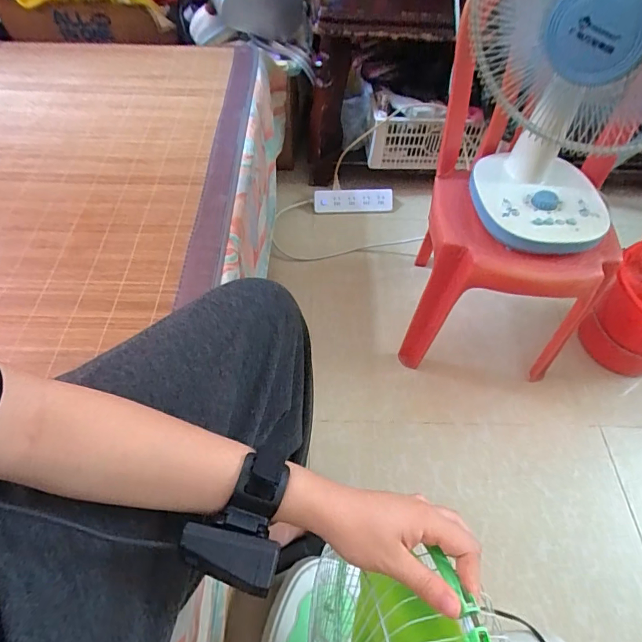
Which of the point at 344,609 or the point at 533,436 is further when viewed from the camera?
the point at 533,436

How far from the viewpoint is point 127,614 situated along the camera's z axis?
312 millimetres

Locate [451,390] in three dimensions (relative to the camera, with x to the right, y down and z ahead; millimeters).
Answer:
(279, 148, 907)

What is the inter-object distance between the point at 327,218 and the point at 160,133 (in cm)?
52.4

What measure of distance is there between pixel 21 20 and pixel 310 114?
2.228ft

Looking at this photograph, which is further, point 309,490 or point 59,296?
point 59,296

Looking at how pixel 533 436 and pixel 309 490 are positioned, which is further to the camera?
pixel 533 436

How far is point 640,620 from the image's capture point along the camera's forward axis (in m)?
0.689

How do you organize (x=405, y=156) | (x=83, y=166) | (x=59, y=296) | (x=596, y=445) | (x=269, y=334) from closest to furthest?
(x=269, y=334) < (x=59, y=296) < (x=83, y=166) < (x=596, y=445) < (x=405, y=156)

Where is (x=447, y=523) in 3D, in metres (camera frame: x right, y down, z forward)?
(0.092, 0.147, 0.308)

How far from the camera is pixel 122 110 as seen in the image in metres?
0.825

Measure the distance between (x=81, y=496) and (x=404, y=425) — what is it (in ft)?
2.159

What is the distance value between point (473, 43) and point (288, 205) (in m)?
0.676

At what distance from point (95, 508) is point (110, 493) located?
0.025 m

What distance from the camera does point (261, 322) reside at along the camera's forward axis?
17.01 inches

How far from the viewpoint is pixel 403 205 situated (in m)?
1.236

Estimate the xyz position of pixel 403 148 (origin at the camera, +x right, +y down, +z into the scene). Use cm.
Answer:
(22.7, -47.3, 116.6)

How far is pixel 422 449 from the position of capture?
83.7cm

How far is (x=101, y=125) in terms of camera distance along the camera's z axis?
31.49 inches

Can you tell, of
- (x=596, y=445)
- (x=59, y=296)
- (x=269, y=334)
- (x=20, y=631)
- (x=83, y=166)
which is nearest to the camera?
(x=20, y=631)

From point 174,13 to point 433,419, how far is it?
1.097 m

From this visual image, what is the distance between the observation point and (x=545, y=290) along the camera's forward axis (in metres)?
0.706

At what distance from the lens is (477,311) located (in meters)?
1.039
